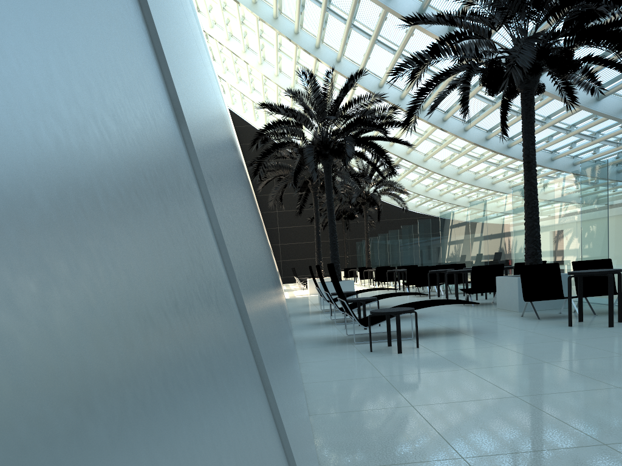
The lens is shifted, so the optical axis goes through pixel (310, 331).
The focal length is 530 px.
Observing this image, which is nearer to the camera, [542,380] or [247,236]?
[247,236]

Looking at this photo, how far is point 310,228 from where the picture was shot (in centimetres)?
3991

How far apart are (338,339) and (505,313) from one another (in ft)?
12.0

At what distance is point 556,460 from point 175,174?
8.52 ft

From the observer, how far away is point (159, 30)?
4.58 ft

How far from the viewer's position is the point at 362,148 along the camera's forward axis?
15468 mm

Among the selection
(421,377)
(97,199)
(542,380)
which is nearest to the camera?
(97,199)

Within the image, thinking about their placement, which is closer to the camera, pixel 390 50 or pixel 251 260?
pixel 251 260

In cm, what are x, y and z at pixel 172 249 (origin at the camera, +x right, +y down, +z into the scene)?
(-20, -12, 75)

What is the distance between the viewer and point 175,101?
4.40ft

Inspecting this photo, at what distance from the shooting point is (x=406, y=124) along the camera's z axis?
10.8 m

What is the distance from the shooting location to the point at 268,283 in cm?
402

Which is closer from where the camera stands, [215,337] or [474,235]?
[215,337]

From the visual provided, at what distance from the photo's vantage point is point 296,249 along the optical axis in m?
40.0

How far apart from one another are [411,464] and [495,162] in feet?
80.8

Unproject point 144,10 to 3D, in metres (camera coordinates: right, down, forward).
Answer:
(-0.41, -0.80, 1.31)

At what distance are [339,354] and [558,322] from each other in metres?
3.69

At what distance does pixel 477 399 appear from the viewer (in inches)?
163

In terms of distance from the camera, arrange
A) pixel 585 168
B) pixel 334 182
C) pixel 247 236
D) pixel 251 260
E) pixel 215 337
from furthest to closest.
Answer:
pixel 334 182
pixel 585 168
pixel 247 236
pixel 251 260
pixel 215 337

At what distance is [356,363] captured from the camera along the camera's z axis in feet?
19.7

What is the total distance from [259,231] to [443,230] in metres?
12.3

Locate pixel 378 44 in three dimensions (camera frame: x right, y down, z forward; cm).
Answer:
(229, -973, 1794)

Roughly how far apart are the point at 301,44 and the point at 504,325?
1693 cm
